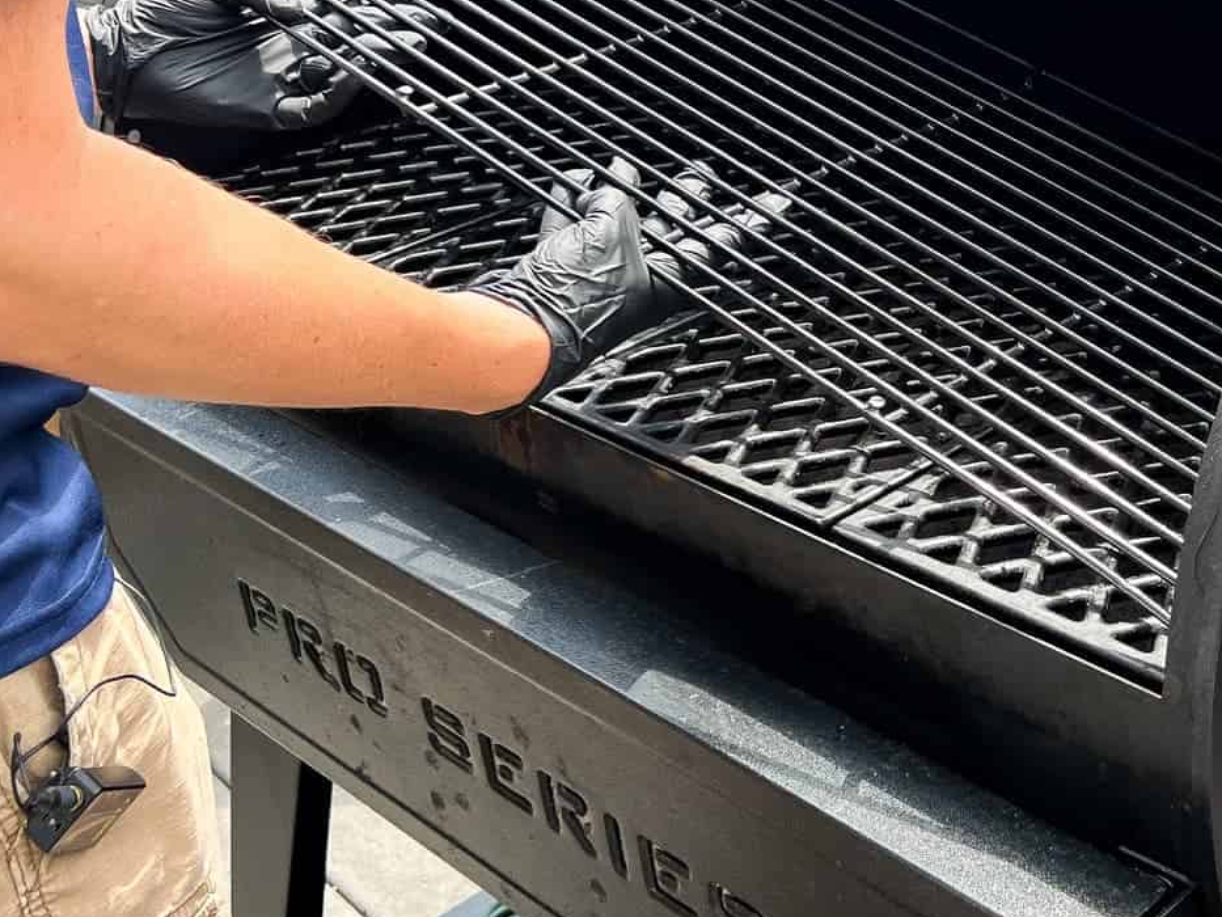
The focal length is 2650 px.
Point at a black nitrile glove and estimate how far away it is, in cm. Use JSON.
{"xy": [231, 53], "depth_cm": 158.9}
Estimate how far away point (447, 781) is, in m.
1.37
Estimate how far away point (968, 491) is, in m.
1.28
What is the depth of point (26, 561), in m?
1.23
